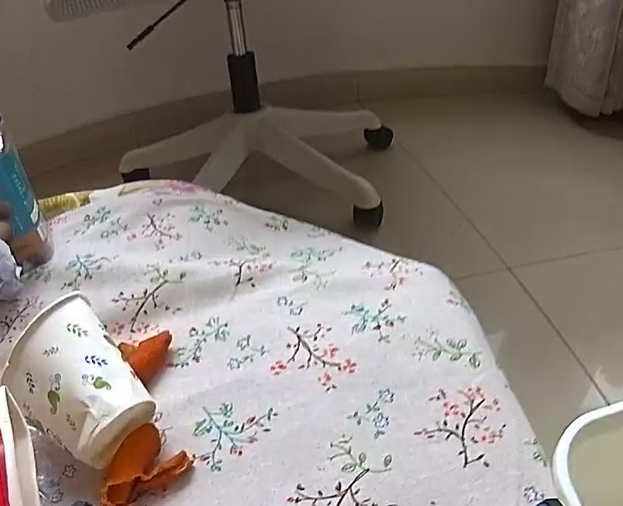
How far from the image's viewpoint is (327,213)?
3.050 feet

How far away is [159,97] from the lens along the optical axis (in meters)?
1.256

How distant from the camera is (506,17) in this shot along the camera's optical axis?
132.1 centimetres

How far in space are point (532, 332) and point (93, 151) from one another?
1134mm

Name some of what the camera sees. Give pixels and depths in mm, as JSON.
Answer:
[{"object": "paper cup", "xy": [78, 379], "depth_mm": 251}]

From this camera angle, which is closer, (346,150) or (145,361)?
(145,361)

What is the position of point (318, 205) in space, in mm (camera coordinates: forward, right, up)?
(947, 13, 87)

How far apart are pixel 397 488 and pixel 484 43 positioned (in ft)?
4.648

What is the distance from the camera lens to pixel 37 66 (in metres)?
1.100

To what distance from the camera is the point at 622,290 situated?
2.456 feet

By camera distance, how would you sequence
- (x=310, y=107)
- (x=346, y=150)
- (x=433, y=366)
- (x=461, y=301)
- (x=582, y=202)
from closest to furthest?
(x=433, y=366), (x=461, y=301), (x=582, y=202), (x=346, y=150), (x=310, y=107)

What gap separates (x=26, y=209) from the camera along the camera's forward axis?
41.0cm

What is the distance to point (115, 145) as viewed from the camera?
1.283m

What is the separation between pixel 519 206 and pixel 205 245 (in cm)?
70.4

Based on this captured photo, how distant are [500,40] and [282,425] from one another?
1423 millimetres

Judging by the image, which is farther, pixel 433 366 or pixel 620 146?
pixel 620 146

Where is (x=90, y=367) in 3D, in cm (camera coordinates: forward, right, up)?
(25.6, -12.0, -5.8)

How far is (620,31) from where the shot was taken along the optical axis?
3.583 feet
